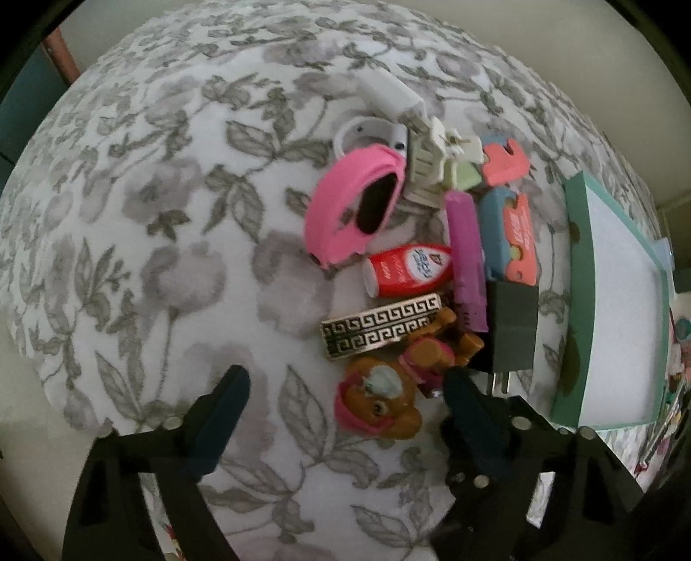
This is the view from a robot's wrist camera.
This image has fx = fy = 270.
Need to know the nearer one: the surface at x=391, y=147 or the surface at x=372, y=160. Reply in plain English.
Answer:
In the comparison between the surface at x=391, y=147 and the surface at x=372, y=160, the closer to the camera is the surface at x=372, y=160.
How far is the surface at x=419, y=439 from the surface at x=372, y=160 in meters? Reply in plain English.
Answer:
The distance from the surface at x=419, y=439 to the surface at x=372, y=160 is 0.152 m.
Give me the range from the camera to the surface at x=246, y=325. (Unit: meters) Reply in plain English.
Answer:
The surface at x=246, y=325 lies at roughly 0.140 m from the camera.
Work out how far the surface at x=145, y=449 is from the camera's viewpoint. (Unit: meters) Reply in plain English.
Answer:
The distance from the camera to the surface at x=145, y=449 is 0.054 m.
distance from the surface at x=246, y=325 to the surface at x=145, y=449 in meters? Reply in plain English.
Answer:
The distance from the surface at x=246, y=325 to the surface at x=145, y=449 is 0.092 m.
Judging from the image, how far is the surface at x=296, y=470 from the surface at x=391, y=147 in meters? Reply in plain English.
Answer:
Taking depth into account, the surface at x=296, y=470 and the surface at x=391, y=147 are 0.194 m apart.
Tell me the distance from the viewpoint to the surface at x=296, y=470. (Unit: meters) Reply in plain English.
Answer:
Relative to the camera, the surface at x=296, y=470 sits at a depth of 0.129 m.
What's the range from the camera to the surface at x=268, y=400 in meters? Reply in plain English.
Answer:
The surface at x=268, y=400 has a depth from the camera of 0.135 m.
